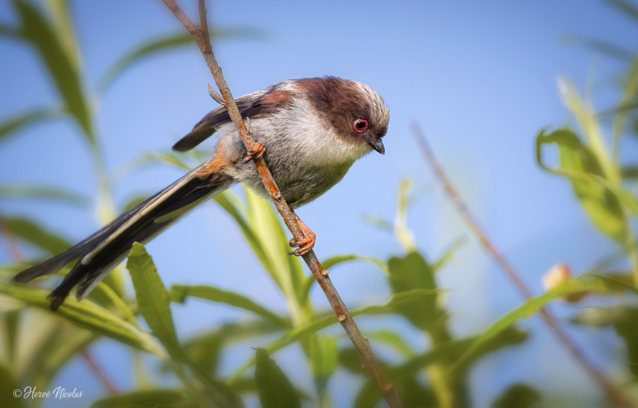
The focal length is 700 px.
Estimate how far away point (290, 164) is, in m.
0.227
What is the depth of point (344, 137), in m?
0.234
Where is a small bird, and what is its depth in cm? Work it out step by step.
Position in the image: (282, 140)
Edge pixels: (17, 280), (377, 94)
Apparent size = sqrt((377 - 17)^2 + (280 - 94)^2) = 405 px
Actual size ≈ 13.2 cm
Depth = focal length * actual size / apparent size = 700 * 13.2 / 405 = 22.8 cm
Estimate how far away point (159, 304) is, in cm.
16.2
